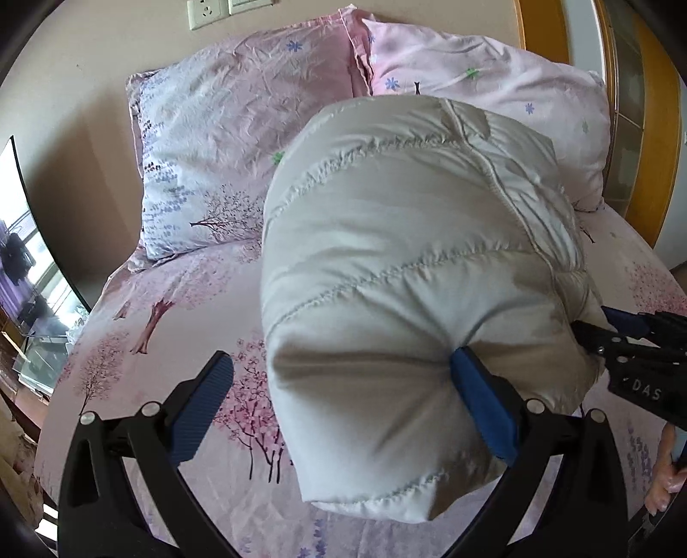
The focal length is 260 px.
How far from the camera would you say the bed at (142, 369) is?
0.238 m
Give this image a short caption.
Grippers handling a puffy quilted item
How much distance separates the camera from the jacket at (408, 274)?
0.110 m
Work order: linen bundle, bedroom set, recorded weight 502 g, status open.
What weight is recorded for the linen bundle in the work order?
502 g
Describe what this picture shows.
A black gripper with blue pads is in front of a puffy, pale quilted item on a bed with tree-and-flower print bedding, while another gripper and part of a hand appear at the right.
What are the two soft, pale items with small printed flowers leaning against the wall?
They are pillows in floral pillowcases.
